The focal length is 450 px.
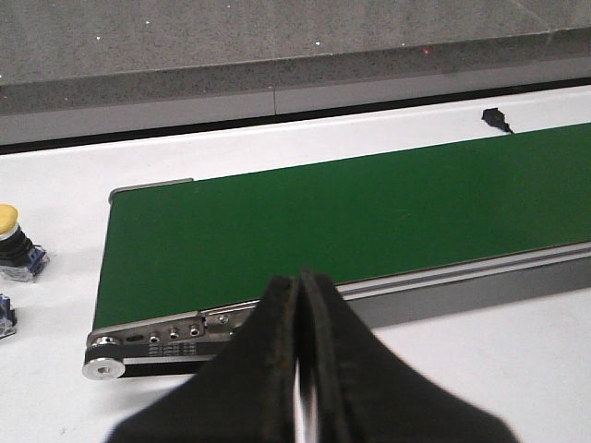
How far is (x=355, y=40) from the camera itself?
594 millimetres

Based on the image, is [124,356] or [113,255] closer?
[124,356]

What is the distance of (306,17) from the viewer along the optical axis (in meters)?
0.653

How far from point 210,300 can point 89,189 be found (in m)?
0.282

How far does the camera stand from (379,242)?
0.380 meters

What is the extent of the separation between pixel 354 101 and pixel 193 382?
0.603 meters

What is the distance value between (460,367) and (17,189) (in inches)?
20.39

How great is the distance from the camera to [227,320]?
0.342 m

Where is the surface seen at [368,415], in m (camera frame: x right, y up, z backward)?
(0.010, -0.029, -0.061)

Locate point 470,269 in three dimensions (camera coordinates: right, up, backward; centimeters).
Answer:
(14.0, -5.5, -36.5)

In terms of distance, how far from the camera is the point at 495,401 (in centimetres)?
34.9

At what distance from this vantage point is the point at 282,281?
112 millimetres

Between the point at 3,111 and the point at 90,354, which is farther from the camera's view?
the point at 3,111

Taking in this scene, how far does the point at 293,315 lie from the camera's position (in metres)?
0.098

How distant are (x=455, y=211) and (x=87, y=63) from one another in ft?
1.538

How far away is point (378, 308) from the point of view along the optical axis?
1.244ft

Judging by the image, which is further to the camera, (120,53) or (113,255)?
(120,53)

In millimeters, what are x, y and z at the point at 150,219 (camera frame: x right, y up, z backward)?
(-131, -16, -407)

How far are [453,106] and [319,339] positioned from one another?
62.2cm

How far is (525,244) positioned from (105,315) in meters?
0.334

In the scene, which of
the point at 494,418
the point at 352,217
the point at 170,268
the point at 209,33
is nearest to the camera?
the point at 494,418

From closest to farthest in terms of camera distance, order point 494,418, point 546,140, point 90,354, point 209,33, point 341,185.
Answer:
point 494,418, point 90,354, point 341,185, point 546,140, point 209,33

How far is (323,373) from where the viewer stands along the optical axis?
7.5 cm
